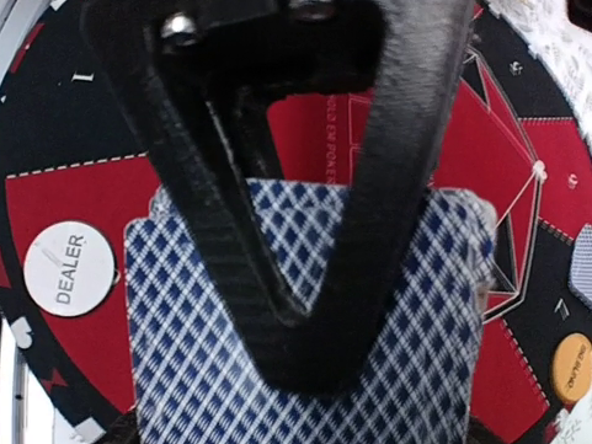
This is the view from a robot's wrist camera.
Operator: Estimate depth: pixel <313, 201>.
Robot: 7.3 cm
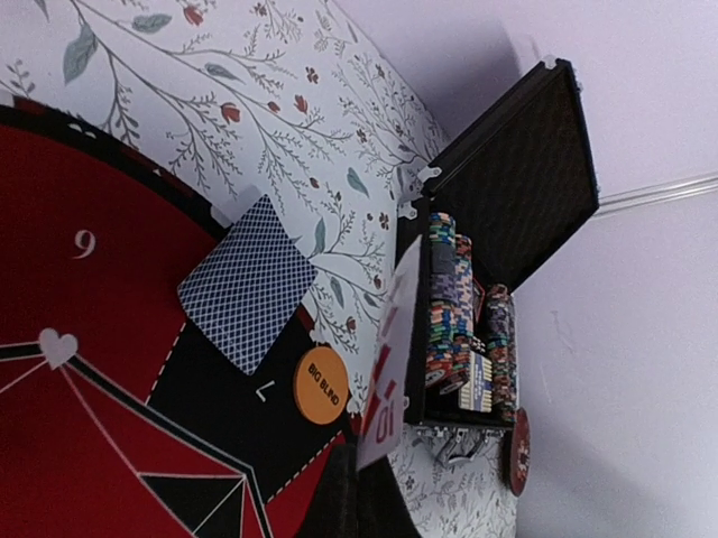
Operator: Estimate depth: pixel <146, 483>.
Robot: 12.8 cm
